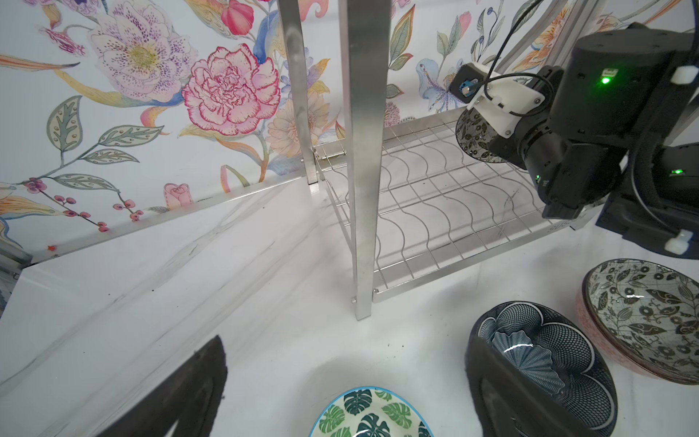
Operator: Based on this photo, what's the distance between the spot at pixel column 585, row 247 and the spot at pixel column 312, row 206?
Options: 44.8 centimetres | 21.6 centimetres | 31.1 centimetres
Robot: 44.8 centimetres
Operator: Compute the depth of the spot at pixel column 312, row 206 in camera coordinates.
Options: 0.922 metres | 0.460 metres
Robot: 0.460 metres
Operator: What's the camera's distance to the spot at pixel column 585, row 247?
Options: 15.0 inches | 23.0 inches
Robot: 15.0 inches
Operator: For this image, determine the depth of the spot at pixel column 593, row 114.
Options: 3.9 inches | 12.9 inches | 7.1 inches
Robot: 7.1 inches
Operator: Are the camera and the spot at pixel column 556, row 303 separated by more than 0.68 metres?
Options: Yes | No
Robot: No
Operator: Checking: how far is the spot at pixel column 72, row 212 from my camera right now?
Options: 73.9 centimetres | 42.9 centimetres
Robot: 42.9 centimetres
